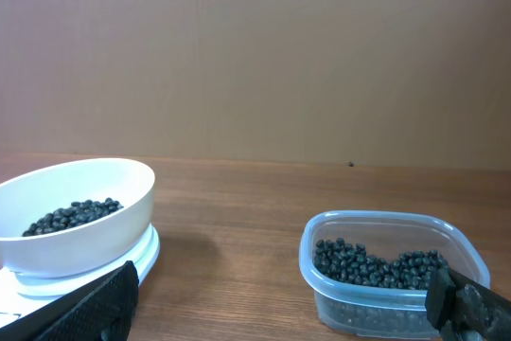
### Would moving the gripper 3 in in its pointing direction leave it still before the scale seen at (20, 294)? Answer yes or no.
Yes

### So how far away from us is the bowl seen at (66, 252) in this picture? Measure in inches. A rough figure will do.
10 in

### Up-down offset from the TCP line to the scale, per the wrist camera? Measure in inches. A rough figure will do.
6 in down

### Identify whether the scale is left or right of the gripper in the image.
Left

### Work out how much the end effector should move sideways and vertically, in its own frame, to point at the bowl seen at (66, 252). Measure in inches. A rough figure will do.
8 in left and 4 in down

